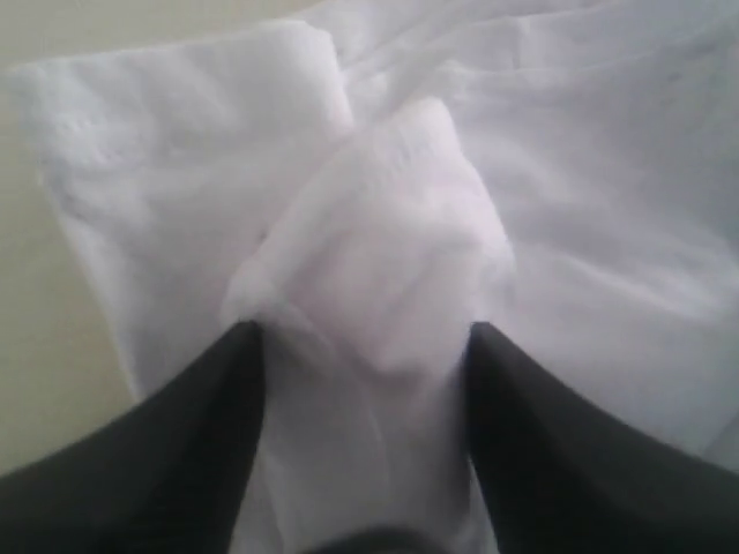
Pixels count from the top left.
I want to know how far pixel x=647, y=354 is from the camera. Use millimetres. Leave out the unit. 184
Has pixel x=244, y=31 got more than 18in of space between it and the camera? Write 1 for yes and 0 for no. 0
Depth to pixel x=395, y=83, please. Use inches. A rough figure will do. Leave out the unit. 8
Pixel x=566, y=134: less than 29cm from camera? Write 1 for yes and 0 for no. 1
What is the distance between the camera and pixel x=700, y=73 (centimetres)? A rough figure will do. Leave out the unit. 21
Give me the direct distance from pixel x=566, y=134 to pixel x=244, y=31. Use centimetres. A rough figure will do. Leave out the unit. 11
